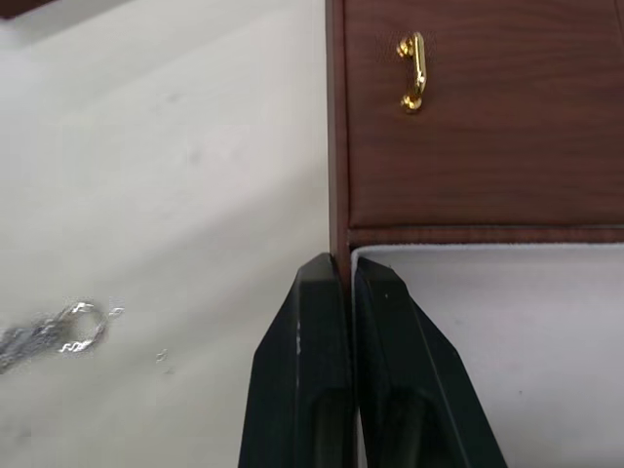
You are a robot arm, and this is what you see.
> Looking at this photo, what's the depth of the spot at (367, 181)? Report lengths in mm. Format: JSON
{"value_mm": 92}
> What's the camera's distance to the spot at (46, 322)? Report lengths in mm. Format: JSON
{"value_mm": 161}
> Is the spot at (108, 345) at a shallower depth than the spot at (434, 327)? Format: JSON
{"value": false}
> Please verify whether the lens is less than 170 mm from the spot at (511, 233). Format: JSON
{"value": true}
> depth of the spot at (358, 413)
Report lengths in mm. Format: JSON
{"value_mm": 72}
> Distance between the spot at (511, 233) and the spot at (302, 279) please
Report lengths in mm. Format: JSON
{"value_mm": 50}
> depth from camera for the spot at (302, 279)
Report lengths in mm. Format: JSON
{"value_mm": 78}
